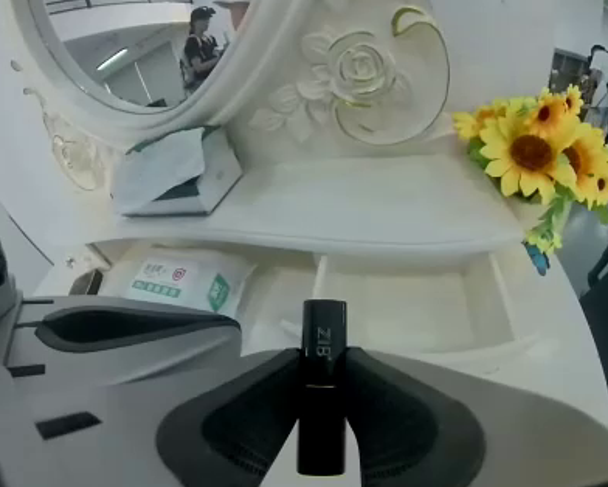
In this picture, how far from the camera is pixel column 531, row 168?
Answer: Roughly 13.6cm.
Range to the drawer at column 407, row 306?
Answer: I'd estimate 20.1cm.
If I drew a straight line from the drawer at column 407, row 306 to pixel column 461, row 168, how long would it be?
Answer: 15.3cm
